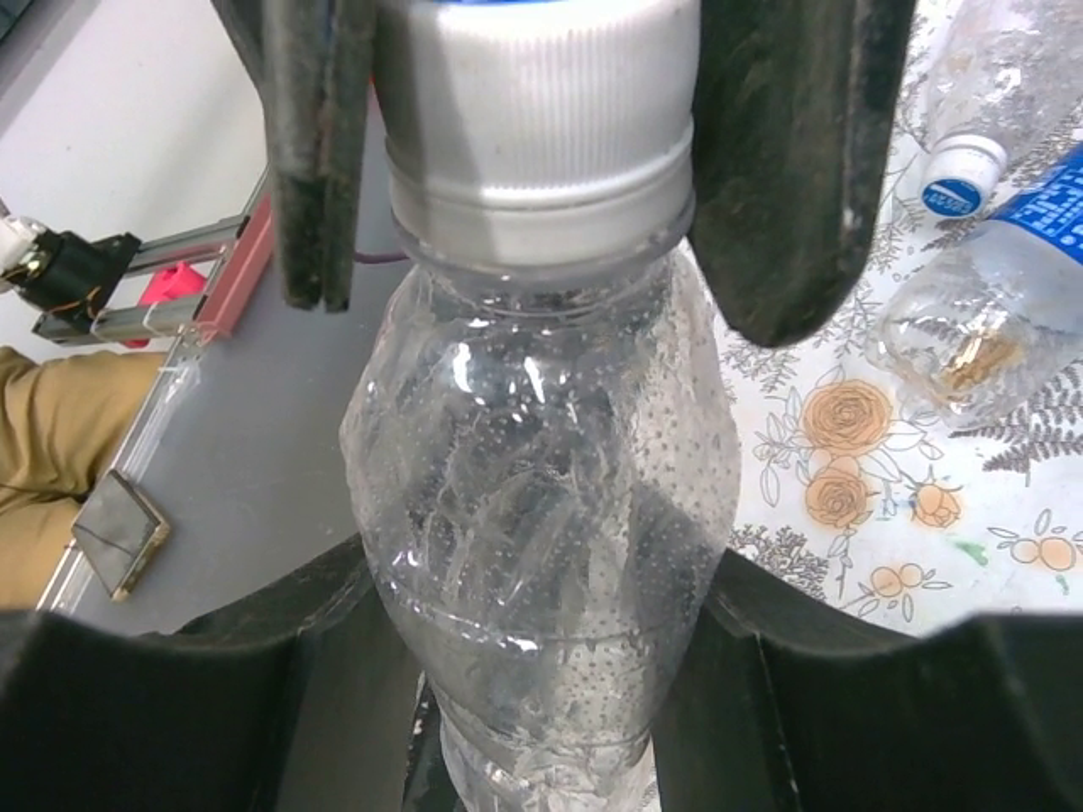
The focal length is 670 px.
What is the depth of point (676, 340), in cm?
7.7
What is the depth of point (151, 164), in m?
1.92
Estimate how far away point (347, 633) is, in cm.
7.7
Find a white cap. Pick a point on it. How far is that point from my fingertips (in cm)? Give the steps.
Where the fingertips would meet: at (535, 499), depth: about 14.9 cm
White cap: at (538, 114), depth: about 5.9 cm
Ahead = object depth - fingertip depth = 5.9 - 14.9 = -9.0 cm
Right of the fingertips: about 0.1 cm
Down from the fingertips: about -4.6 cm
Straight-line distance = sqrt(ahead^2 + right^2 + down^2) = sqrt((-9.0)^2 + 0.1^2 + (-4.6)^2) = 10.1 cm
